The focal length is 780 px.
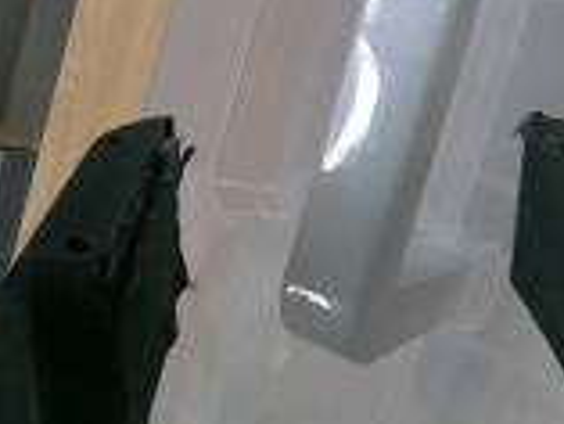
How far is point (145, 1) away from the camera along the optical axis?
474 millimetres

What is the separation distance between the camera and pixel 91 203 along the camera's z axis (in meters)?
0.09

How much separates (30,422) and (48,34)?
1.63m

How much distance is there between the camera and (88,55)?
1.672ft

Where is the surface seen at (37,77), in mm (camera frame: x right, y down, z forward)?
(-510, -282, 1593)

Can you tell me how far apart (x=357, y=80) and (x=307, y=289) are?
0.095 ft

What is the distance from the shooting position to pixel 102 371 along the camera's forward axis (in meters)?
0.08

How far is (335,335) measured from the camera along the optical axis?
4.15 inches

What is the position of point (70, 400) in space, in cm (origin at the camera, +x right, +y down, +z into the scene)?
(-2.1, 1.8, 7.9)

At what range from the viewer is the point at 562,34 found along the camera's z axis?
11.86 inches

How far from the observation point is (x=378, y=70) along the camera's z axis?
0.328ft

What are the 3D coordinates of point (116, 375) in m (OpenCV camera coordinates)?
(-0.016, 0.016, 0.078)

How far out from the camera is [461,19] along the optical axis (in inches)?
3.76

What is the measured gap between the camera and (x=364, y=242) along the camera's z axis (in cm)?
10.2

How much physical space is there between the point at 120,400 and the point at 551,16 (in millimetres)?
273
